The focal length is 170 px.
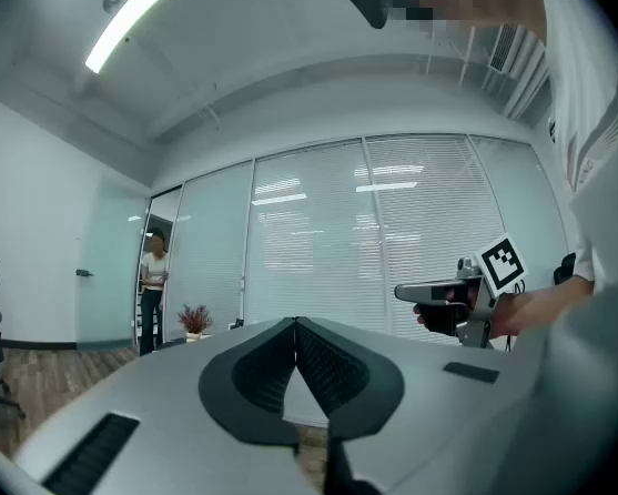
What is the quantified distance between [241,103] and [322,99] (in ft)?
4.03

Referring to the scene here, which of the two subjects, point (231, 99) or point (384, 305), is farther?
point (231, 99)

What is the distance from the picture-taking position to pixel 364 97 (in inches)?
55.22

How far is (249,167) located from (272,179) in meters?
0.36

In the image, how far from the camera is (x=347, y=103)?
4.691ft

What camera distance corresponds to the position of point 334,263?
119.6 cm

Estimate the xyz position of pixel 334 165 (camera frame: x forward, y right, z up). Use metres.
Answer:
(1.343, 0.227, 0.697)

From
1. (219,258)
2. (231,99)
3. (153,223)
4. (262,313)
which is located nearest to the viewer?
(262,313)

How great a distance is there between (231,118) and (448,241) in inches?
112.41

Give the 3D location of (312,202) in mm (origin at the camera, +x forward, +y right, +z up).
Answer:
(1323, 30, 363)

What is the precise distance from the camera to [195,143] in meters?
1.92

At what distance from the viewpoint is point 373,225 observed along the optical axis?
118.1 cm

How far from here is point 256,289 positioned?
1.29 metres

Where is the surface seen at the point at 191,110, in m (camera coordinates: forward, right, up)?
(1.553, -1.580, 1.886)

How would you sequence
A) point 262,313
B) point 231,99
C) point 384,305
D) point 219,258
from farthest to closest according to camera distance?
1. point 231,99
2. point 219,258
3. point 262,313
4. point 384,305

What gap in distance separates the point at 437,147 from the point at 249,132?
198.4 centimetres

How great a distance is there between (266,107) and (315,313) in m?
2.40

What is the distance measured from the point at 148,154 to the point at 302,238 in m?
3.09

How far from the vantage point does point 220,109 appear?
1.83 m

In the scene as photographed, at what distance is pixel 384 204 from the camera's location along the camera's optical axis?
1184 mm

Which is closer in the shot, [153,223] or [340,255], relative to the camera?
[340,255]

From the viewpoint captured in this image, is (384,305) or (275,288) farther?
(275,288)

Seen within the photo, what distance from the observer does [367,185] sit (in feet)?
4.08
